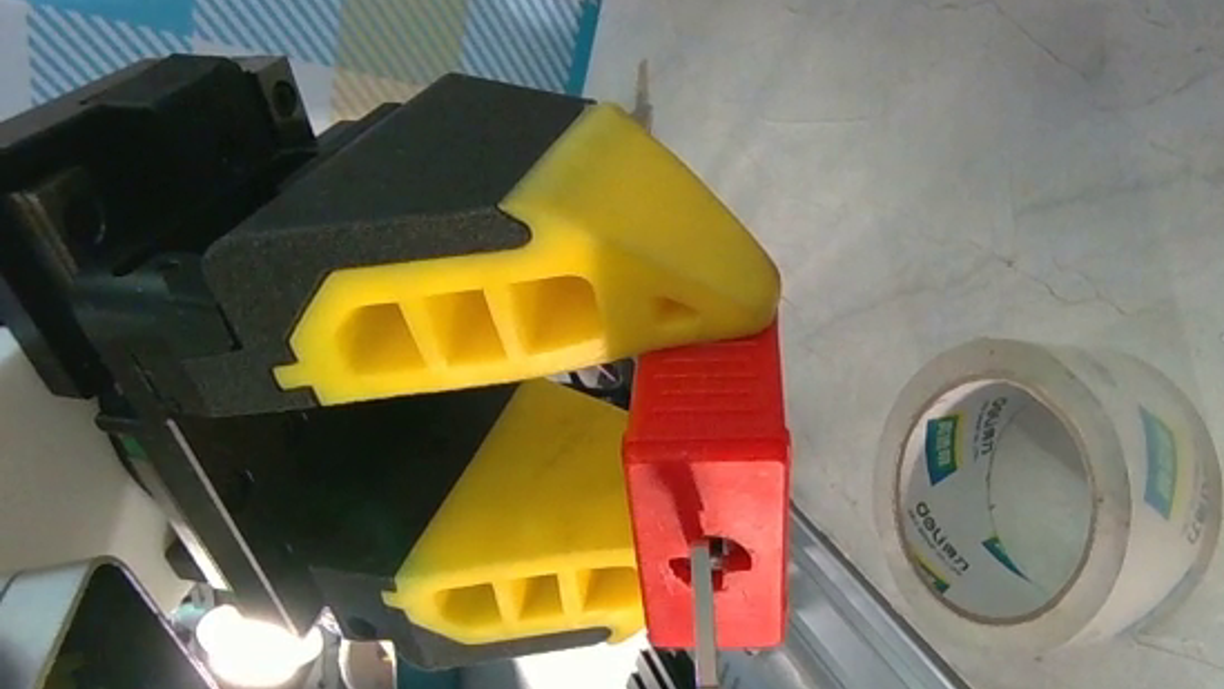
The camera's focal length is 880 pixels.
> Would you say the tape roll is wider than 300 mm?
no
